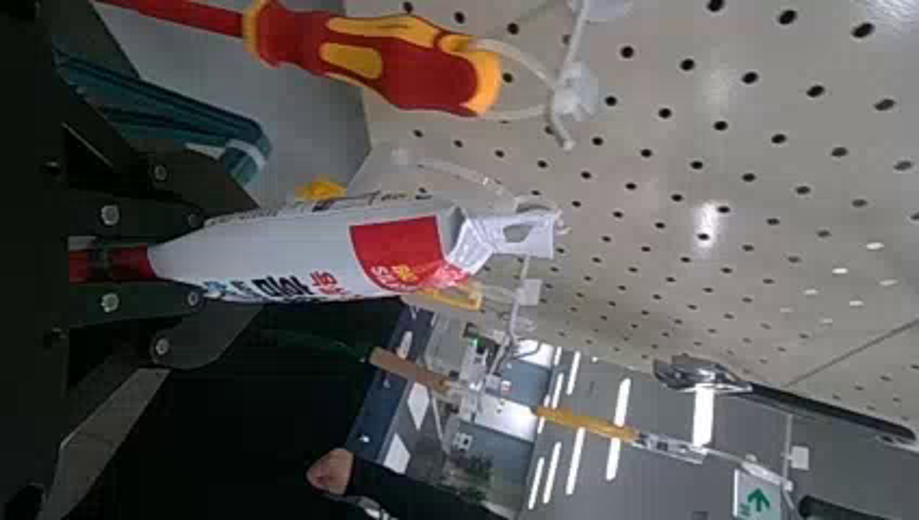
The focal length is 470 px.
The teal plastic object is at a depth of 244 mm.
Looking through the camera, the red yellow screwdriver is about 165 mm away.
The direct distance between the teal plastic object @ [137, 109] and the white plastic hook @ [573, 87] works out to 223 mm.
